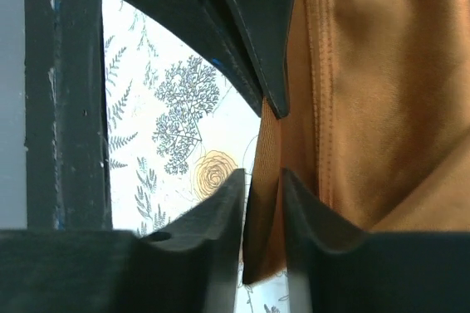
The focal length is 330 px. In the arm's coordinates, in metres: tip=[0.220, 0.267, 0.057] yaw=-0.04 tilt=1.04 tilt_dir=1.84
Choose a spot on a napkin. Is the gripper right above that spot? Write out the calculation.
Napkin: pixel (390, 81)
Going straight down, the gripper lands at: (262, 176)
Gap right in the image ≈ 0.052 m
Gap up in the image ≈ 0.046 m
Image right, in the arm's axes = (cos(yaw), sin(yaw)) = (cos(-0.04), sin(-0.04)) = (0.999, -0.040)
Image up, in the arm's axes = (-sin(yaw), cos(yaw)) = (0.040, 0.999)
Move = gap right · image right + gap up · image up = 0.052 · (0.999, -0.040) + 0.046 · (0.040, 0.999) = (0.054, 0.044) m
Target = tip + move = (0.220, 0.267) + (0.054, 0.044) = (0.274, 0.311) m
Distance to move = √(0.054² + 0.044²) = 0.070 m
Lined up (within 0.02 m)? 0.070 ≥ 0.02, so no
